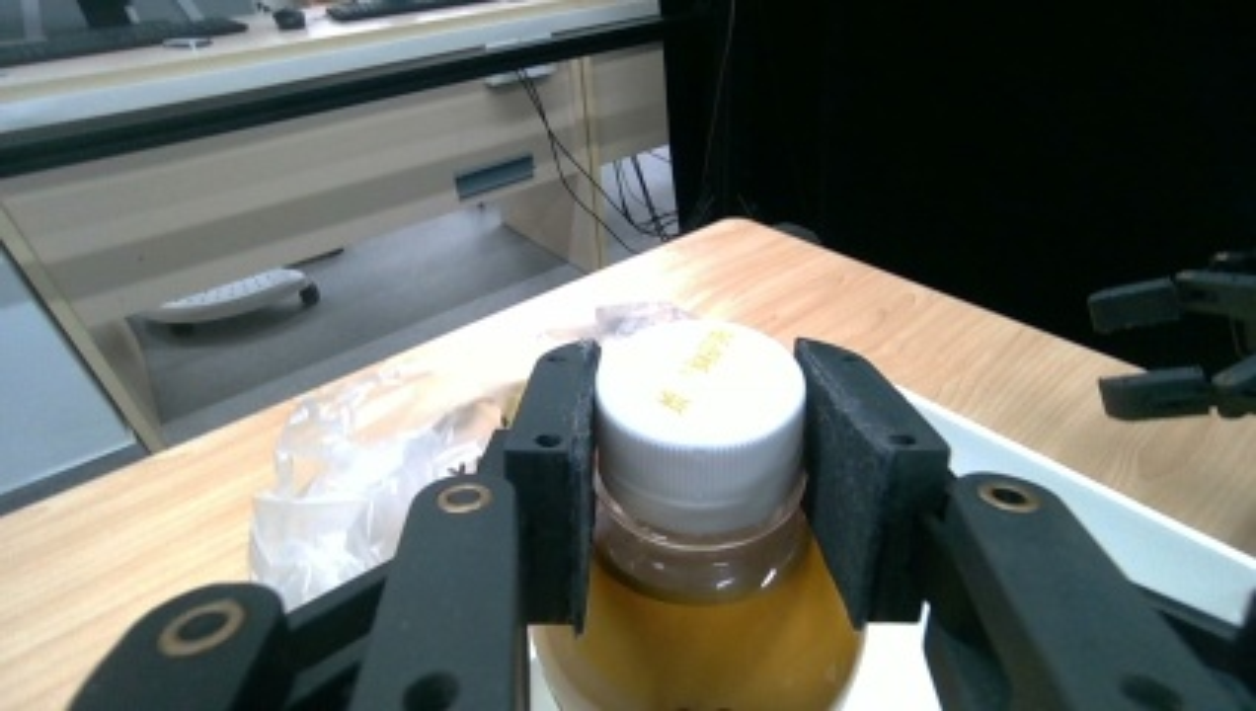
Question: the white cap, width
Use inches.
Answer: Around 1.0 inches.

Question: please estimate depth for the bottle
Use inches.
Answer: Around 3.3 inches.

